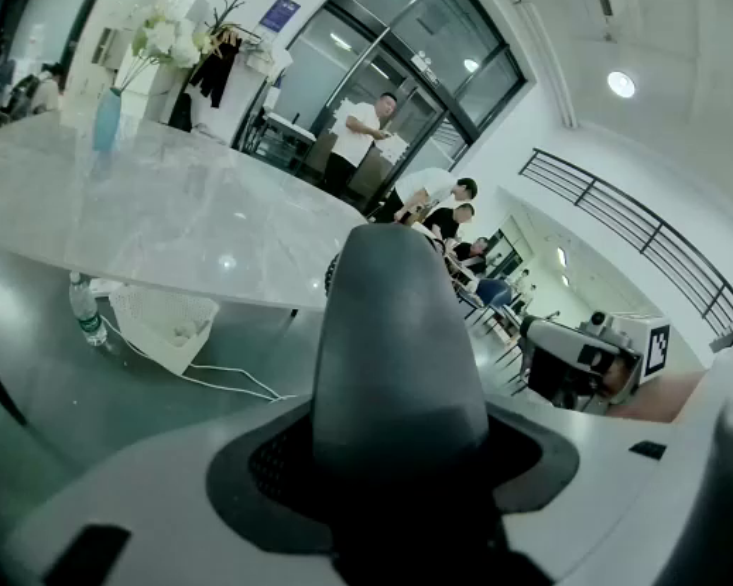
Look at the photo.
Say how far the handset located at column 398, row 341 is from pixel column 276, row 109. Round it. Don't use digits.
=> Twelve feet.
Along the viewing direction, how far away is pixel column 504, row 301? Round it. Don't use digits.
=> Eight feet.
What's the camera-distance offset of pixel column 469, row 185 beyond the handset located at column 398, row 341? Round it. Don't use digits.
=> Six feet.
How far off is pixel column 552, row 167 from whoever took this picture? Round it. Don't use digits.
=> Ten feet.
